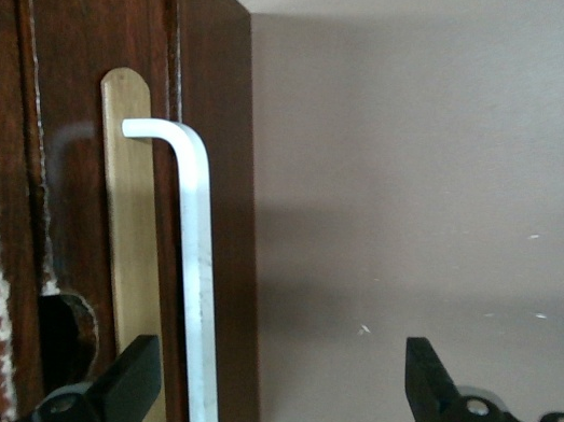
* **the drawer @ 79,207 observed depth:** 6 in
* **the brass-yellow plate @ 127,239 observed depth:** 7 in
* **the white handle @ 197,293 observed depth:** 6 in
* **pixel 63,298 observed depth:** 6 in
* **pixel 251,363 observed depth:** 13 in
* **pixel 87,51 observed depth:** 6 in
